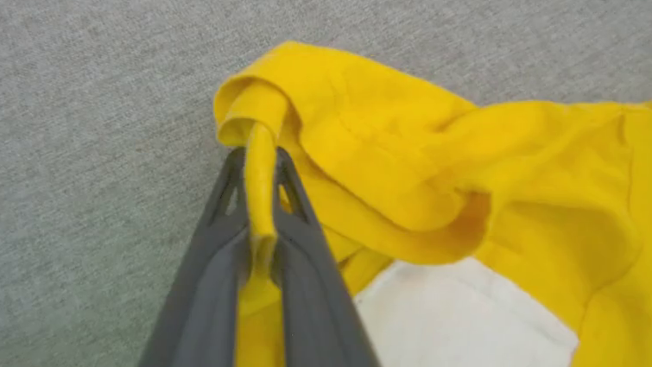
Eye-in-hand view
farther from lens, the spot at pixel x=525, y=199 or the spot at pixel x=78, y=87: spot at pixel x=525, y=199
the spot at pixel x=73, y=208 depth from viewpoint (cm): 10.8
nearest pick (the spot at pixel x=134, y=326, the spot at pixel x=594, y=222): spot at pixel x=134, y=326
the spot at pixel x=509, y=110–the spot at pixel x=594, y=222 distance (cm): 4.3
the spot at pixel x=509, y=110 depth (cm): 13.6
the spot at pixel x=162, y=72 camera range (cm): 11.8
range the spot at pixel x=525, y=199 to the spot at pixel x=78, y=87 (cm): 13.9
